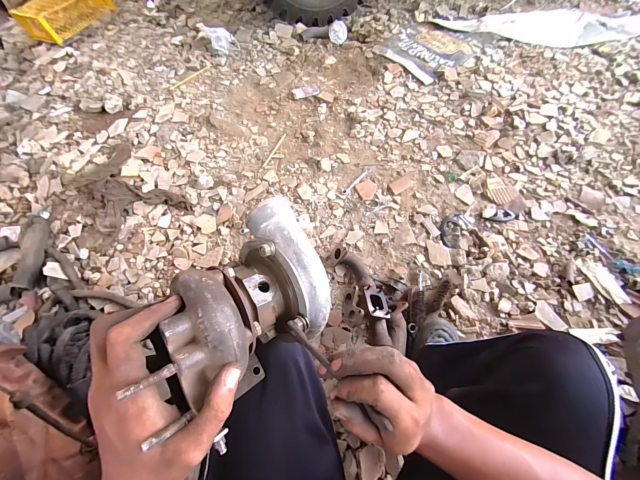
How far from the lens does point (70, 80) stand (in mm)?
1473

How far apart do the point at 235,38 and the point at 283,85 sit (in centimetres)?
46.7

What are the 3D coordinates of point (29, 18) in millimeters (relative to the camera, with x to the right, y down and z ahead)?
(-1606, -1224, 1590)

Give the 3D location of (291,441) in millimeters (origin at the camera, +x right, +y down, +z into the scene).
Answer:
(-34, 244, 347)

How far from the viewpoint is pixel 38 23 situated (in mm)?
1588

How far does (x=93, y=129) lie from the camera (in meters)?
1.315

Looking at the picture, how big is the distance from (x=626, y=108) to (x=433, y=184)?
890 mm

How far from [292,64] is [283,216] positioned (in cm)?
142.8

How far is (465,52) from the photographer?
4.539 feet

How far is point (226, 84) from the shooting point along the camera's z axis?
1406mm

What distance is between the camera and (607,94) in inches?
47.67

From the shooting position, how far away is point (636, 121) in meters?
1.134

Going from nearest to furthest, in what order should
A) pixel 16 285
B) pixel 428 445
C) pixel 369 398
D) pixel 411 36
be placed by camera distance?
pixel 369 398 → pixel 428 445 → pixel 16 285 → pixel 411 36

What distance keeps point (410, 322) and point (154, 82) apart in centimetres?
162.3

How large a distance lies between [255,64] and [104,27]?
3.588 ft

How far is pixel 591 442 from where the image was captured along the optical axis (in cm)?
30.0

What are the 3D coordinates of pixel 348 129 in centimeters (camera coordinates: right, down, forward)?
(12.1, -47.3, 122.4)

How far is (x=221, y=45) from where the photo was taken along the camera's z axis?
4.837 ft

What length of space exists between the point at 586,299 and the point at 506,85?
0.971 m

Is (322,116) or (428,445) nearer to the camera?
(428,445)

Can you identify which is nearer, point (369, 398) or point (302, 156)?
point (369, 398)

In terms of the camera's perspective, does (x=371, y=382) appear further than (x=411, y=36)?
No

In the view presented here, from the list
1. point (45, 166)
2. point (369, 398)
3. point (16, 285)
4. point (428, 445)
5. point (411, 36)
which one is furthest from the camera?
point (411, 36)
